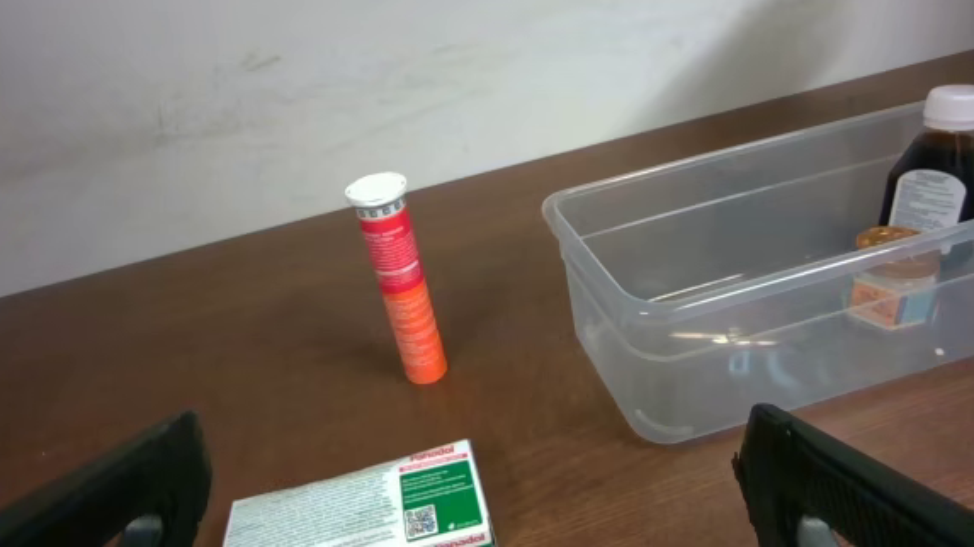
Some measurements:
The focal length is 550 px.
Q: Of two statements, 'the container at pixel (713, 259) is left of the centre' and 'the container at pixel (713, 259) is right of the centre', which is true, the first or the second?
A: the second
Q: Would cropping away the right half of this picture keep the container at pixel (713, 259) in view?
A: no
